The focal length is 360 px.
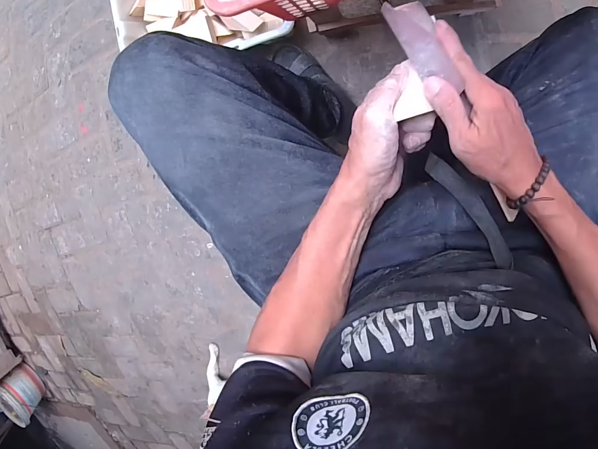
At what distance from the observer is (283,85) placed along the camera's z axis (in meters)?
0.467

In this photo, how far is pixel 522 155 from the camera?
262mm

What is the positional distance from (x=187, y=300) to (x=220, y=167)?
2.455 feet

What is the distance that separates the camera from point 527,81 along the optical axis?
0.357 m

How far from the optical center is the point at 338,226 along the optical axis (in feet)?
1.068

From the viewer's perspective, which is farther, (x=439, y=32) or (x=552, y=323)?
(x=439, y=32)

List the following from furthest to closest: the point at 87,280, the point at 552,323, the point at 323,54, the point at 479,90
the point at 87,280, the point at 323,54, the point at 479,90, the point at 552,323

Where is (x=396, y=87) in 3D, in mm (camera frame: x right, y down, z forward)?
(79, -118, 287)

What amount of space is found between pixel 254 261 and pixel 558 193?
31.0 cm

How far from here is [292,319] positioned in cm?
34.1

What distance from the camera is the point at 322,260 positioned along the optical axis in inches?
13.17

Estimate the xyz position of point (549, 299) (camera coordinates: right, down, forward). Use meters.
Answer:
(0.220, 0.066, 0.260)

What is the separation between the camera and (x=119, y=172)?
0.873m

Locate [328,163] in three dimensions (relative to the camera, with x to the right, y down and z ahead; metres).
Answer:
(0.030, -0.064, 0.374)

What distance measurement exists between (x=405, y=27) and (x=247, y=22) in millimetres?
417

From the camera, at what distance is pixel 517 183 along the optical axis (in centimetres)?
26.6

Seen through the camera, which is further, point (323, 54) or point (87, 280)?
point (87, 280)

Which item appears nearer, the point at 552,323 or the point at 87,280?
the point at 552,323

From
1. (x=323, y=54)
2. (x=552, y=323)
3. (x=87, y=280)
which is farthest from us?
(x=87, y=280)

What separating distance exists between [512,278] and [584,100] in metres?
0.233

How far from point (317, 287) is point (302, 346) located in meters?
0.064

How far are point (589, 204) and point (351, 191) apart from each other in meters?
0.291

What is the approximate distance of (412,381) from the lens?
0.237m
